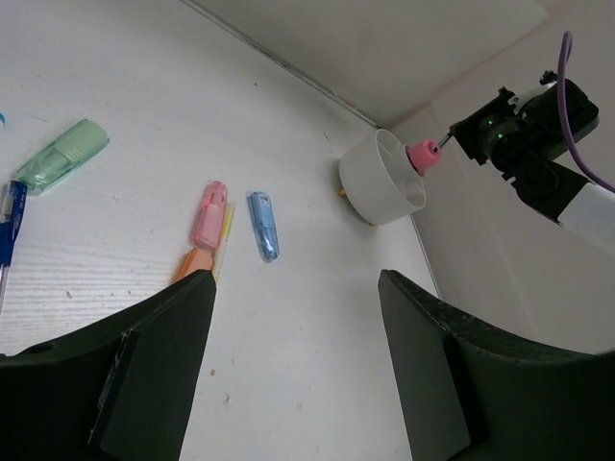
Question: Of the statements the green marker @ (62, 157) is nearer or the blue marker @ (264, 226) is nearer, regarding closeness to the lens, which one is an error?
A) the blue marker is nearer
B) the green marker is nearer
Answer: A

Question: If the orange marker @ (193, 262) were slid sideways to the farther side edge of the photo, which edge would it reach, right or left?
A) left
B) right
Answer: B

Question: If the orange marker @ (193, 262) were picked up and set down right beside the round white cup, would it have moved mostly toward the camera or away from the camera?
A) away from the camera
B) toward the camera
Answer: A

Question: From which side should air be blown at the orange marker @ (193, 262) to move it away from the photo's middle, right or left?
A) left
B) right
Answer: B

Question: Suppose the round white cup is pushed on its left side, camera view. Does it slide toward the pink marker @ (209, 216)?
A) yes
B) no
Answer: B

Question: To have a horizontal scan of the image reach the round white cup only after the pink marker @ (209, 216), should it begin at the left or right edge?
A) right
B) left
Answer: B

